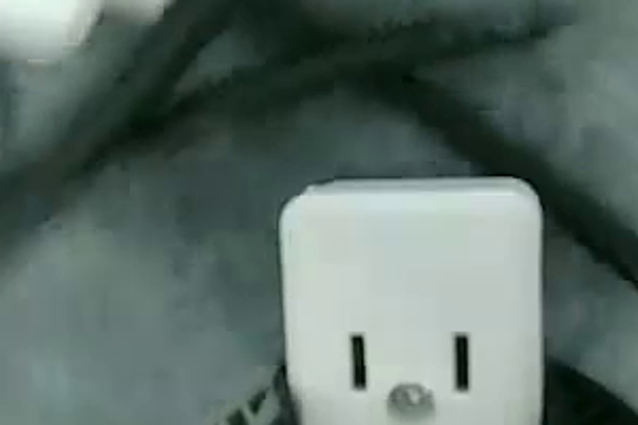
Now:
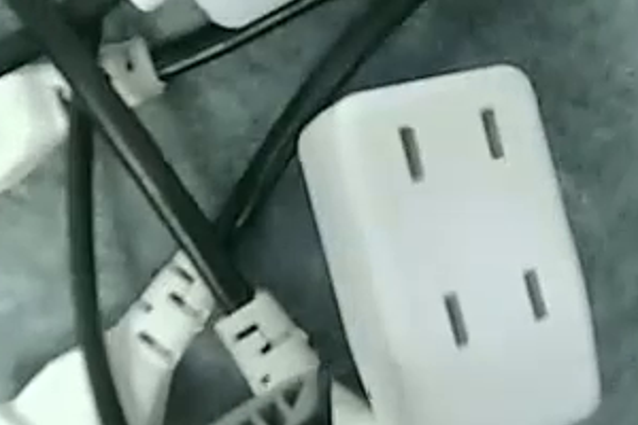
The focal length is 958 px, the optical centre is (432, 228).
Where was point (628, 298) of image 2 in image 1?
out of view
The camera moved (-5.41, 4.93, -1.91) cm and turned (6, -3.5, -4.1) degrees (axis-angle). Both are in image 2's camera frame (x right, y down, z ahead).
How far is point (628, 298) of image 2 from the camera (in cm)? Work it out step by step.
In image 1: out of view, so can't triangulate
Depth by eye ≈ 14.6 cm
